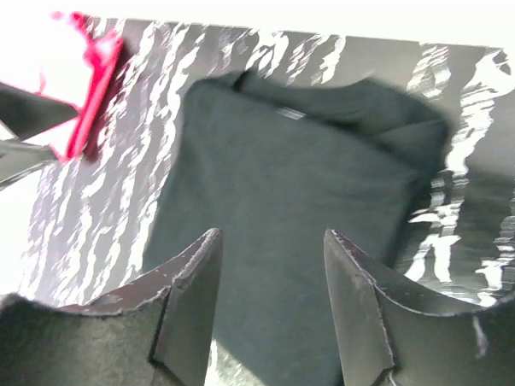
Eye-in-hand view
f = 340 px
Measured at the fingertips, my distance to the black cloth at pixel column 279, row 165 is 18.0 cm.
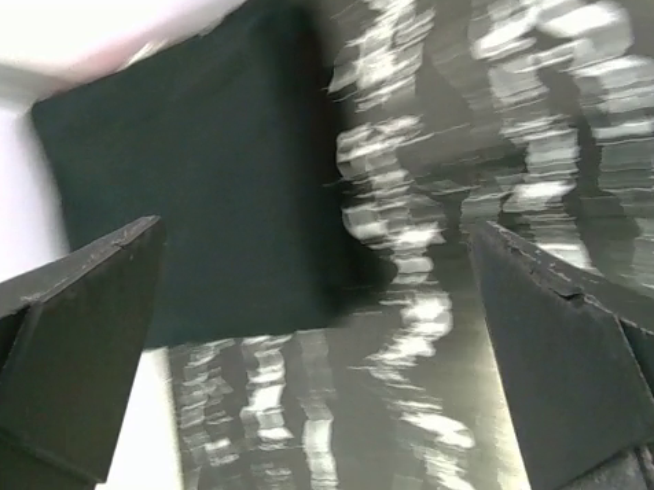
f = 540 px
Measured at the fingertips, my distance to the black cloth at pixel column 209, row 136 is 26.9 cm.
